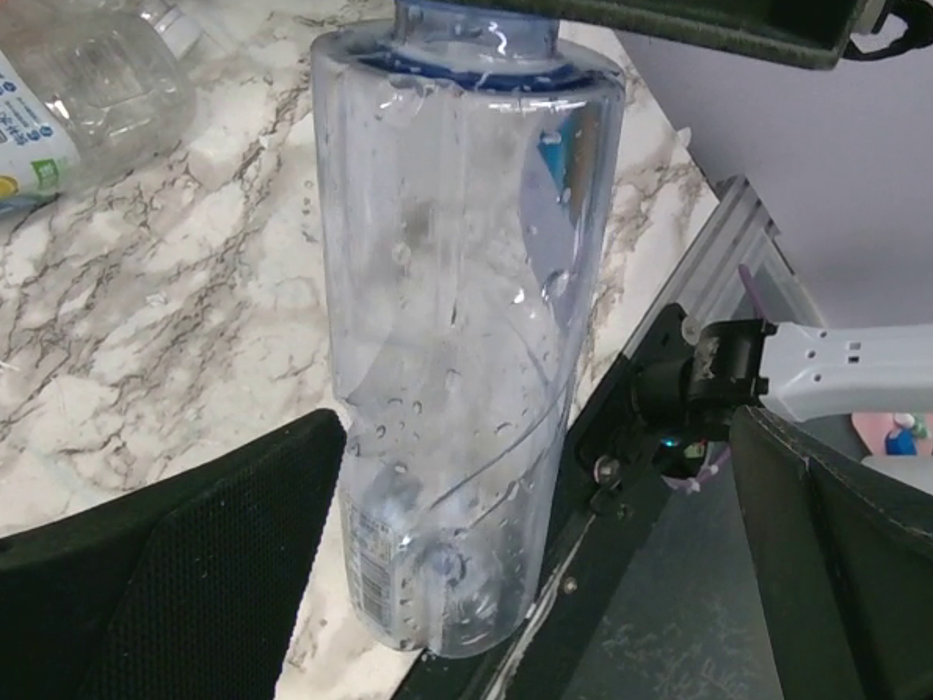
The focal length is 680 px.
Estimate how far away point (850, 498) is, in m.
0.093
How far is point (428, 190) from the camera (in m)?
0.108
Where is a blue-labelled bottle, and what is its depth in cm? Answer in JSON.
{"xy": [466, 107], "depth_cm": 10.0}
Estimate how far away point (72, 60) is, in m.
0.321
